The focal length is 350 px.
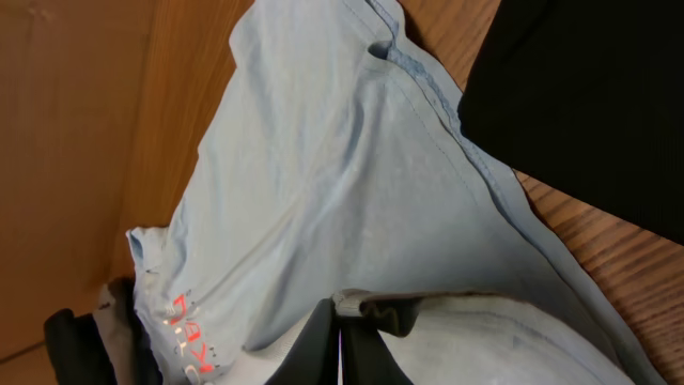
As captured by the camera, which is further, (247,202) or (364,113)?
(247,202)

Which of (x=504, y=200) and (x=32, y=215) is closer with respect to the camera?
(x=504, y=200)

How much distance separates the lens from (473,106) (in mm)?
166

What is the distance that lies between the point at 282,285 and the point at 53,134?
40.4cm

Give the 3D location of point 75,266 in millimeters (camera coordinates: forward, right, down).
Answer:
(717, -551, 158)

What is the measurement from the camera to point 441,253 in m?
0.193

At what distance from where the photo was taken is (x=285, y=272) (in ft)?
0.986

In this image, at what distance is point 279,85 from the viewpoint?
0.271 meters

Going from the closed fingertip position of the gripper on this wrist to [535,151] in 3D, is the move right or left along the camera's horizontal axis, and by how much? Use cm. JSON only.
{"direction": "right", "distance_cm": 8.7}

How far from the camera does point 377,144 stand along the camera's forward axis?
21.3cm

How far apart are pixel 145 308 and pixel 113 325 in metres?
0.059

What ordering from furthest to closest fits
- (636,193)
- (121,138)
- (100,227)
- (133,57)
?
(100,227), (121,138), (133,57), (636,193)

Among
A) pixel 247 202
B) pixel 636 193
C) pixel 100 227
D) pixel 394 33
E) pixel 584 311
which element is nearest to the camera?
pixel 636 193

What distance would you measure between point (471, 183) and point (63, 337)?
2.556 feet

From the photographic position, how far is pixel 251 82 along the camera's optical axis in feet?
0.974

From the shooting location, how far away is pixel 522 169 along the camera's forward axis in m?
0.157

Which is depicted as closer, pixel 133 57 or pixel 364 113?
pixel 364 113

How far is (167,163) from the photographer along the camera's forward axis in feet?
1.483

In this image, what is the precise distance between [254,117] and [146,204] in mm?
335

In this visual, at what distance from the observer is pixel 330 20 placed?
0.226m

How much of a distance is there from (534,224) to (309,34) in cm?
18.6

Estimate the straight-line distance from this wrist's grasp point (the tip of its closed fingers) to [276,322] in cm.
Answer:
25.2

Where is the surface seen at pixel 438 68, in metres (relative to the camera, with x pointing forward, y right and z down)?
(0.180, 0.052, -0.063)

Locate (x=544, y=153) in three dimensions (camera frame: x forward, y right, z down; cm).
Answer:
(14.9, 8.9, -1.6)

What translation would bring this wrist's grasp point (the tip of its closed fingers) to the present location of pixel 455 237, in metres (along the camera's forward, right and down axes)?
(0.091, 0.063, -0.010)

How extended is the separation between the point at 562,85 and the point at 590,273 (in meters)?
0.080

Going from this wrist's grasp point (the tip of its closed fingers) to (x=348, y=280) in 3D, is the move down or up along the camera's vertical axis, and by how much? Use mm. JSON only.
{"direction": "down", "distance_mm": 29}
